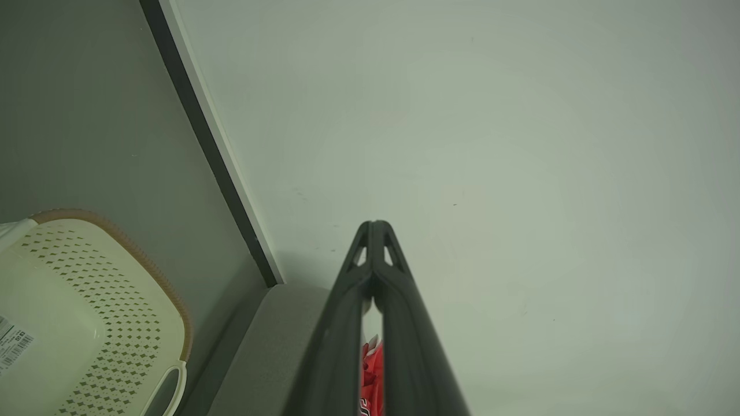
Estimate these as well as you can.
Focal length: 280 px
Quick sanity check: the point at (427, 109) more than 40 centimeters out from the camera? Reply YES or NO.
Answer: YES
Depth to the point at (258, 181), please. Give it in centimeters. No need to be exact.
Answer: 66 centimeters
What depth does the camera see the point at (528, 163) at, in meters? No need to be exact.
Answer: 0.60 meters
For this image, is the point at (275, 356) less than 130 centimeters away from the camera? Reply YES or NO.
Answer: YES
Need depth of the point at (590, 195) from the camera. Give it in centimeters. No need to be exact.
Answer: 60 centimeters
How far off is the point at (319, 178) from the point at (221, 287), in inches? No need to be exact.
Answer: 15 inches
